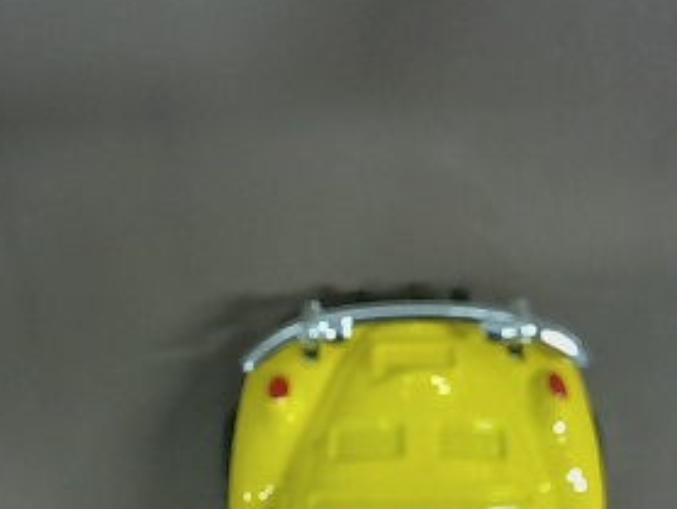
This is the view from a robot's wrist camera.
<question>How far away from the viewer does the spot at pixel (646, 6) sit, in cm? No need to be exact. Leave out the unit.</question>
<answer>14</answer>
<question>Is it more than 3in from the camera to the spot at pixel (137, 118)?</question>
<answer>Yes</answer>
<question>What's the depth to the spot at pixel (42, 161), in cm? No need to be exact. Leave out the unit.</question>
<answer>14</answer>
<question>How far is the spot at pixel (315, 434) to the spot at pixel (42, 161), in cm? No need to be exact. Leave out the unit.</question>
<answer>5</answer>
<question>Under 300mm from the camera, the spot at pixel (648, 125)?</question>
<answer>Yes</answer>
